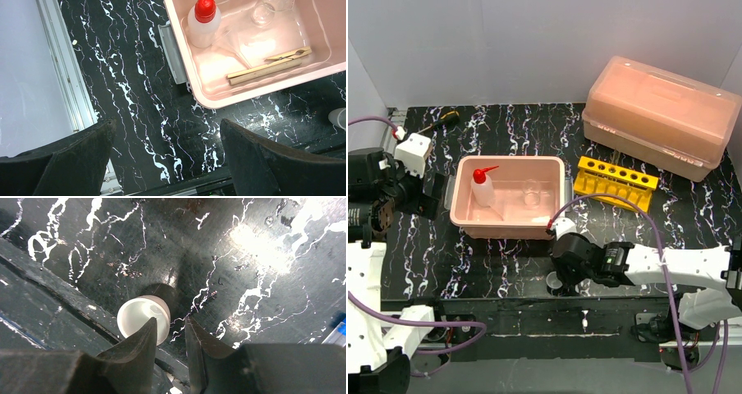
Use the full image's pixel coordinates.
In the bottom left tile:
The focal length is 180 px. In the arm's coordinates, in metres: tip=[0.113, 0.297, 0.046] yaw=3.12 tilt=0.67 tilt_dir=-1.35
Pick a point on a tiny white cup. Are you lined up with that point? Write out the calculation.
Tiny white cup: at (141, 316)
Where the gripper would land if lowered vertically: (166, 315)
Gap right in the picture ~ -0.024 m
Gap up in the picture ~ -0.004 m
Picture right, in the arm's axes = (cos(yaw), sin(yaw)) = (cos(3.12), sin(3.12)) = (-1.000, 0.022)
Picture up, in the arm's axes = (-sin(yaw), cos(yaw)) = (-0.022, -1.000)
Move = gap right * picture right + gap up * picture up = -0.024 * (-1.000, 0.022) + (-0.004) * (-0.022, -1.000) = (0.024, 0.003) m
Goal = tip + move = (0.113, 0.297) + (0.024, 0.003) = (0.137, 0.300) m
Length of the move = sqrt(0.024**2 + 0.003**2) = 0.024 m
Lined up (within 0.02 m)? 0.024 >= 0.02, so no
